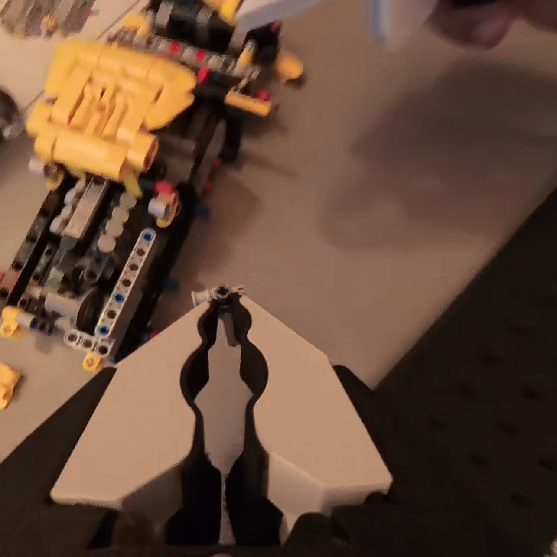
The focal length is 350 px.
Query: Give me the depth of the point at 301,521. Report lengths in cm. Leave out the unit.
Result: 5.4
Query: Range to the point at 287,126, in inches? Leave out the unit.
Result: 9.6
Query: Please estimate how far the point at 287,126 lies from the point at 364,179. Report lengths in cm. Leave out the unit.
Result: 6.0
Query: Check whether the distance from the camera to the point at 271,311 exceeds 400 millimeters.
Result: no
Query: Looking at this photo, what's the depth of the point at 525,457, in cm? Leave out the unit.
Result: 16.7
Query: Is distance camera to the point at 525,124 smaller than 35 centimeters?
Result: yes
